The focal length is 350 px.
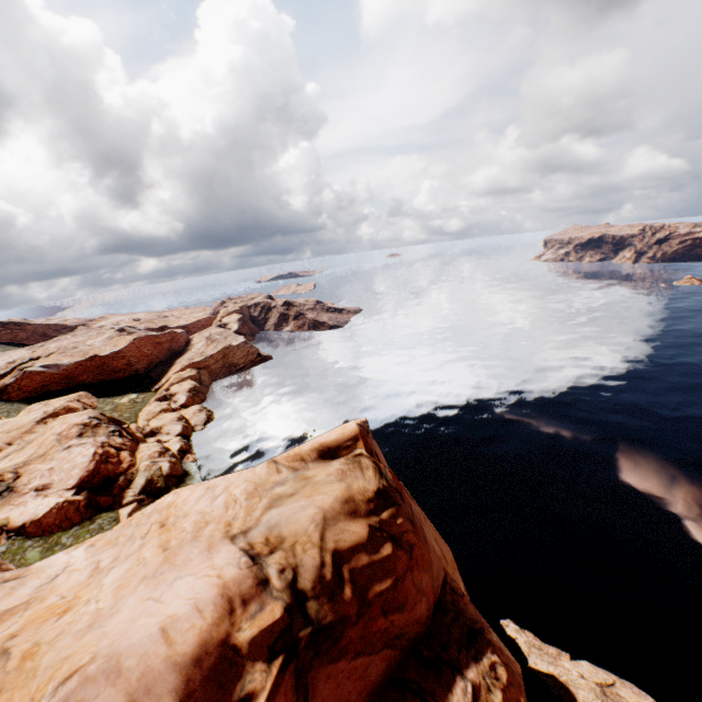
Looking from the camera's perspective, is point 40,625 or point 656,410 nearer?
point 40,625

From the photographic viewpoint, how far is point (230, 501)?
1297 centimetres

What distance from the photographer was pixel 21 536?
34438 millimetres

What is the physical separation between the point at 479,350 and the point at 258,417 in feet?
162

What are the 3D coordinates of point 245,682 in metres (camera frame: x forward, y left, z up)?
(8.12, 2.45, -7.67)

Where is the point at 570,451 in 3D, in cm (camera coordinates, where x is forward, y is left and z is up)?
(4259, -2669, -1218)

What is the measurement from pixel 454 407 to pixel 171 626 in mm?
51969

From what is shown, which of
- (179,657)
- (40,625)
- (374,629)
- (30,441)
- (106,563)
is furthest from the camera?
(30,441)

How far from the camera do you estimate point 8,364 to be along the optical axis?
243 feet

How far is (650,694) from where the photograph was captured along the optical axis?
21125 mm

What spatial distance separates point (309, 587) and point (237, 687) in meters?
2.78

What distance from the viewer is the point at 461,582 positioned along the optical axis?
2078cm

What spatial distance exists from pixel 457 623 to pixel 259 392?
63900 millimetres

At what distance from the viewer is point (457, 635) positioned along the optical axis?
38.8ft

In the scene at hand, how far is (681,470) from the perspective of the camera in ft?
123

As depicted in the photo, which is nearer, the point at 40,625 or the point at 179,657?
the point at 179,657

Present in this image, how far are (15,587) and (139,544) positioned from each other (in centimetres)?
317

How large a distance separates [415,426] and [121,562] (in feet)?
146

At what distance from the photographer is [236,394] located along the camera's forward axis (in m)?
72.5

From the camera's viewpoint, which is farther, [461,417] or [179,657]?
[461,417]

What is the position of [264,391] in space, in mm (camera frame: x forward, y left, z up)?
(72125, 17693, -8227)

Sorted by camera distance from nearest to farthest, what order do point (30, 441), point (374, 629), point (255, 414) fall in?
point (374, 629) < point (30, 441) < point (255, 414)

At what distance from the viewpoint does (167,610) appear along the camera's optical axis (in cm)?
911
